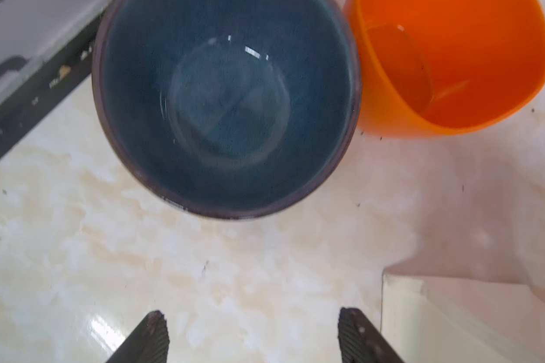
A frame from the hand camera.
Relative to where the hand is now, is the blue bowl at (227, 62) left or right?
Left
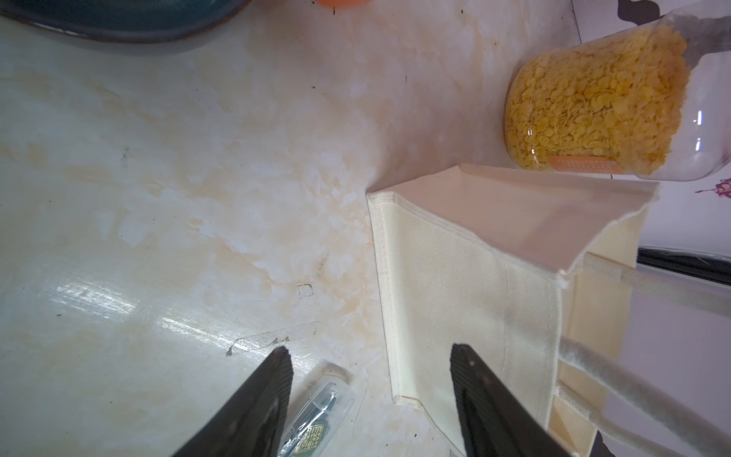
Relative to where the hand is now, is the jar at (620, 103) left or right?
Right
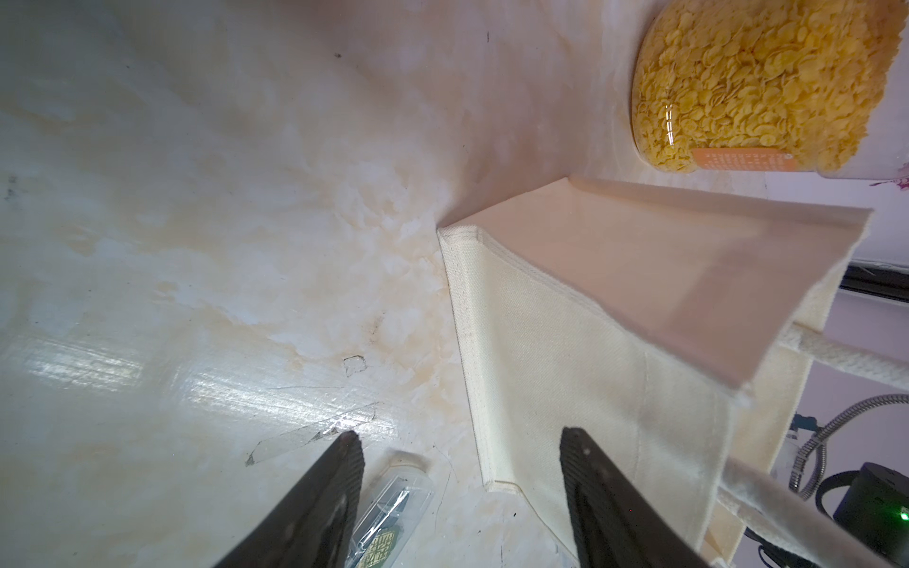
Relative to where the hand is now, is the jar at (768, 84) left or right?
Right
